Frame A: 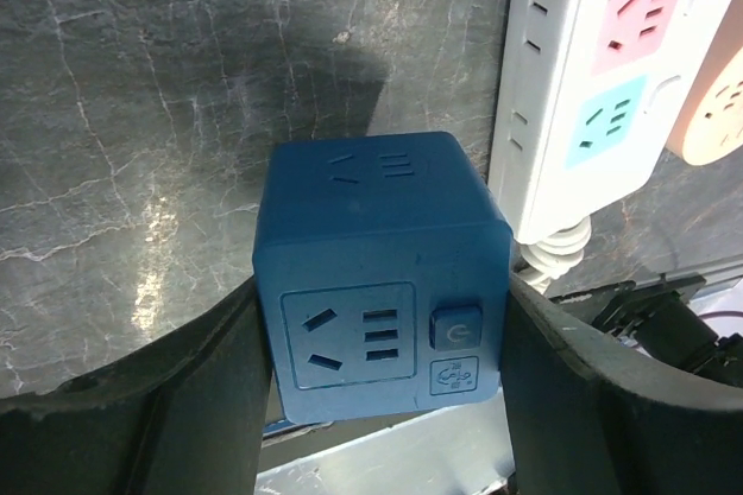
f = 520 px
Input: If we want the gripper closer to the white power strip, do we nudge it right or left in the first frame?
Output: right
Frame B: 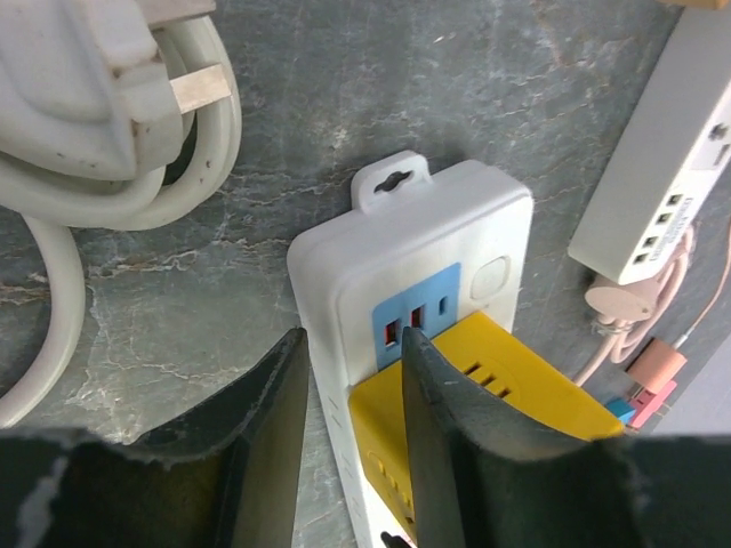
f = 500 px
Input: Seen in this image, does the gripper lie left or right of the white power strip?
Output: left
